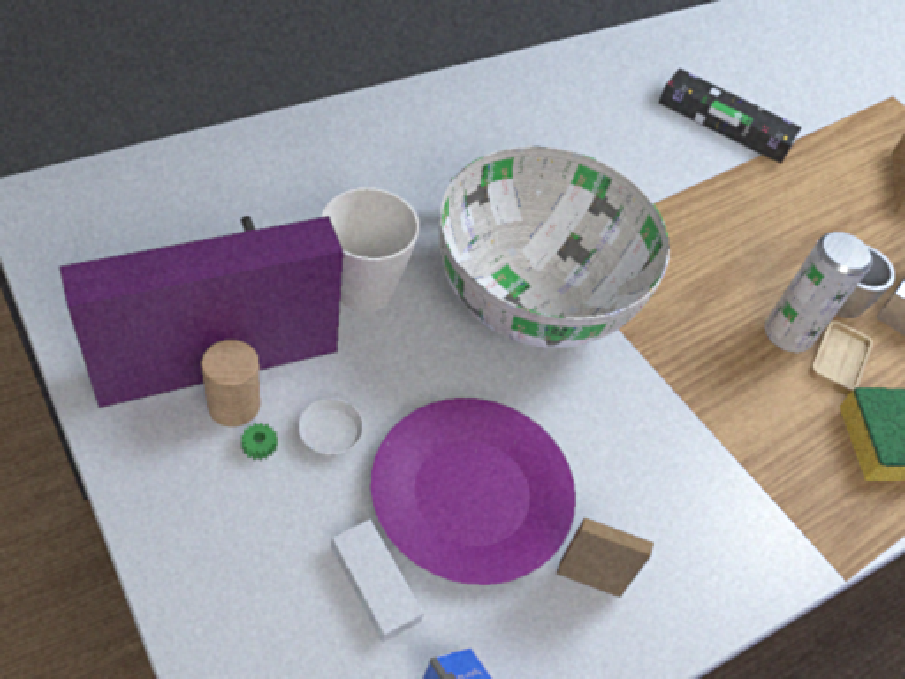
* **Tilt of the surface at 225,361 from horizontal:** 0 deg
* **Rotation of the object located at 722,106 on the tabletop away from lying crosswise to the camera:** 32 deg
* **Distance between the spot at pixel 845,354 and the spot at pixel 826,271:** 142 mm
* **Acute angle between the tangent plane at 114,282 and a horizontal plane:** 0 deg
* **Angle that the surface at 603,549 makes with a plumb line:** 1 deg
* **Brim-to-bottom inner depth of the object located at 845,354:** 8 mm
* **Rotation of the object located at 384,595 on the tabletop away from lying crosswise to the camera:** 59 deg
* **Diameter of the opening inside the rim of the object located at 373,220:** 86 mm
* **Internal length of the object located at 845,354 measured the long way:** 74 mm
